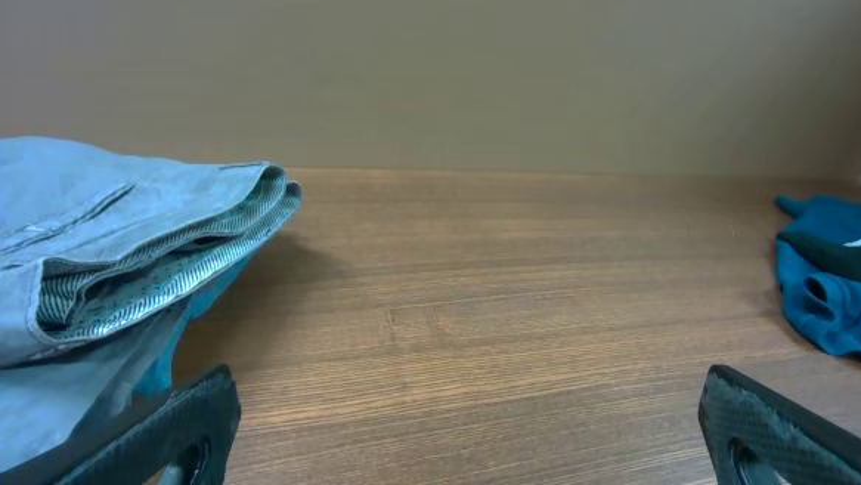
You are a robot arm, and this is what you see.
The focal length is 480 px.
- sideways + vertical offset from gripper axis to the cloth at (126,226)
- Left 21 centimeters, then down 6 centimeters.
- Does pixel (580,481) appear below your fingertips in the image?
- Yes.
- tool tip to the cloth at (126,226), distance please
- 29 centimeters.
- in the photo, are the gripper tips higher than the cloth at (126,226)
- No.
